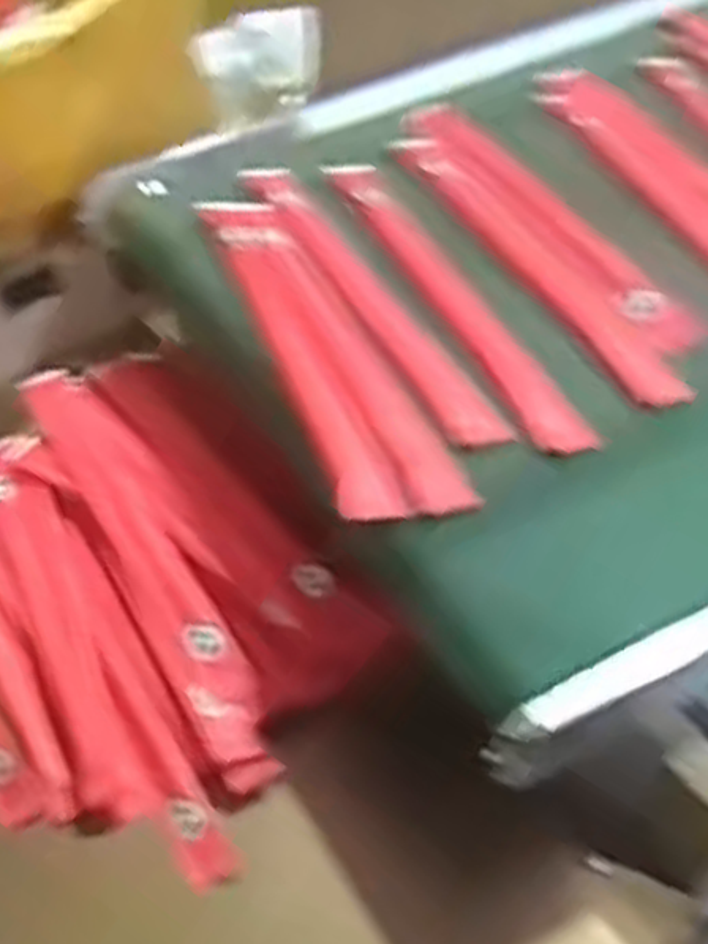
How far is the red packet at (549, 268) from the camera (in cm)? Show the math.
Edges: (416, 139), (678, 405)
Actual size ≈ 19.8 cm
Size in the image = sqrt((678 - 416)^2 + (405 - 139)^2) = 373 px
Focal length ≈ 1150 px
Distance from the camera = focal length * actual size / size in the image = 1150 * 19.8 / 373 = 61.0 cm
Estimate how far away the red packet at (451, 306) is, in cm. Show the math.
Edges: (339, 167), (577, 452)
Actual size ≈ 19.4 cm
Size in the image = sqrt((577 - 339)^2 + (452 - 167)^2) = 371 px
Distance from the camera = focal length * actual size / size in the image = 1150 * 19.4 / 371 = 60.1 cm
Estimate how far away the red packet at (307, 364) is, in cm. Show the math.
Edges: (247, 244), (381, 521)
Actual size ≈ 15.4 cm
Size in the image = sqrt((381 - 247)^2 + (521 - 244)^2) = 308 px
Distance from the camera = focal length * actual size / size in the image = 1150 * 15.4 / 308 = 57.5 cm
